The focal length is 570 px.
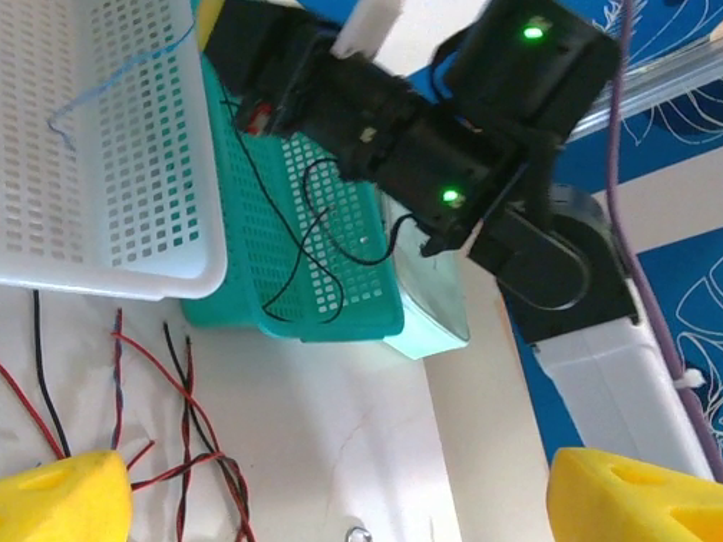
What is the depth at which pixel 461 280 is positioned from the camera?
38.23 inches

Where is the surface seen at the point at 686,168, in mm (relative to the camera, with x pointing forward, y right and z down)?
(834, 467, -148)

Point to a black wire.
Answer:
[303, 250]

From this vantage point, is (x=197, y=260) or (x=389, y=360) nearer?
(x=197, y=260)

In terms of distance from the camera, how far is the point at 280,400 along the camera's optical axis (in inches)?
22.25

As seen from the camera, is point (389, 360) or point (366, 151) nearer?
point (366, 151)

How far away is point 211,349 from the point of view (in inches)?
19.88

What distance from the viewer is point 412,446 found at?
771 millimetres

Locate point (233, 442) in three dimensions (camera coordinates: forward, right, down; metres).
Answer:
(0.492, -0.113, 0.151)

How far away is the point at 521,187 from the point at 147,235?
0.907ft

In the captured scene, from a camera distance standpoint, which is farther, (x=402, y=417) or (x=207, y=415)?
(x=402, y=417)

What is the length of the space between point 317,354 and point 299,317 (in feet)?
0.17

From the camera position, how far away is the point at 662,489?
0.08 meters

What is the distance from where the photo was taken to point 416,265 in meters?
0.76

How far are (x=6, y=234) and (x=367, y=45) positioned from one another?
0.885 ft

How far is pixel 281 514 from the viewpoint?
51.6cm

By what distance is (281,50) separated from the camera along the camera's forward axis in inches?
12.13

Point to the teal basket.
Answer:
(246, 235)

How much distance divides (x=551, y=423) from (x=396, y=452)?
267 millimetres
